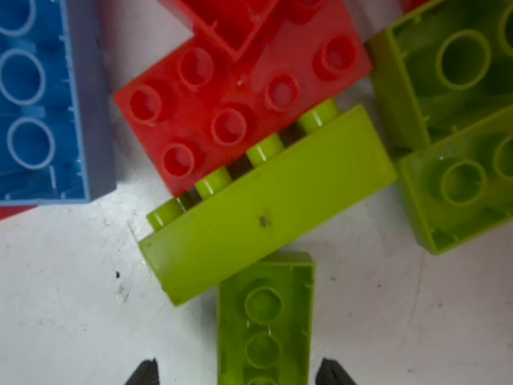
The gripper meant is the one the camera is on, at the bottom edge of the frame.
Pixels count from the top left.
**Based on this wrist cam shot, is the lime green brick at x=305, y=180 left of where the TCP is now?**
No.

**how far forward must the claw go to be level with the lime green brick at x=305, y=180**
0.008 metres forward.

